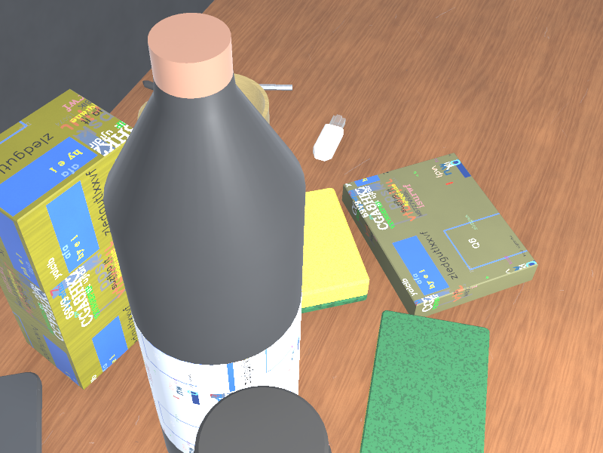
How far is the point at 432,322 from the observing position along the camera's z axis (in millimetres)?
535

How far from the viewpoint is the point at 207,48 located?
27.6cm

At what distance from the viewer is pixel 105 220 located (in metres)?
0.456

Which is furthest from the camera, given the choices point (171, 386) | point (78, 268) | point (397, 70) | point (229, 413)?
point (397, 70)

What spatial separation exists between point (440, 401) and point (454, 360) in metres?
0.033

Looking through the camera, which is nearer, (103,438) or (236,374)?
(236,374)

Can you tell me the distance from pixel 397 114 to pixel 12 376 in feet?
1.320

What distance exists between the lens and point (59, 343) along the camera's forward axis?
1.623 feet

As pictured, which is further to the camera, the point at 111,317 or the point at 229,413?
the point at 111,317

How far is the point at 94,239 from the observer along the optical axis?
0.456 meters

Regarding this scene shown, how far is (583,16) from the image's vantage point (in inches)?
32.65

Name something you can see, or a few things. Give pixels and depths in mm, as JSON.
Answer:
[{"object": "box", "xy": [63, 236], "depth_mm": 432}, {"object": "bottle", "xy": [206, 232], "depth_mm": 306}]

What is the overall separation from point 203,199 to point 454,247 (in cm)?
33.2

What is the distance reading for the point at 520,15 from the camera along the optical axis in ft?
2.716

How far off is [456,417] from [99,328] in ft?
0.778

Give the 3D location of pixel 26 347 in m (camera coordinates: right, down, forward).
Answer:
(-0.196, 0.086, 0.552)

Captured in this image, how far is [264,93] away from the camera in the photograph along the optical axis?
58.1 cm

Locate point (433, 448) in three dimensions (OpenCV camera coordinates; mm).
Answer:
(81, 136, 475)
